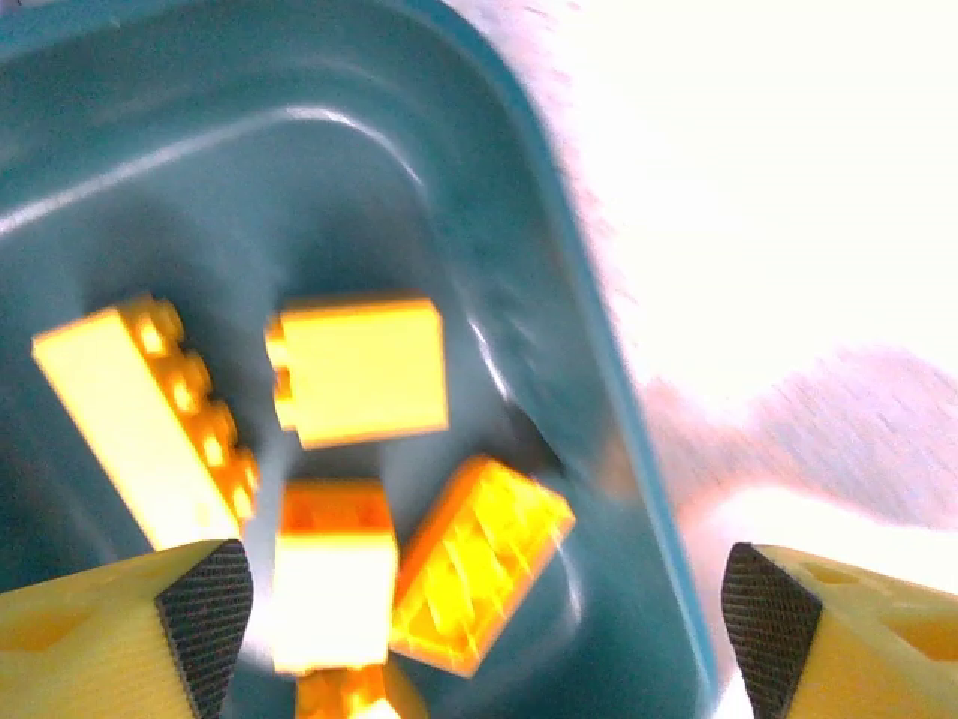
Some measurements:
How much lateral travel brings the tool tip in line with the yellow legos? Answer in centimetres. Answer in JSON. Positive means right.
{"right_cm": -3.3}
Teleop check — nudging the hand 13 centimetres forward, would it still be short of the yellow legos? Answer in JSON.
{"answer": false}
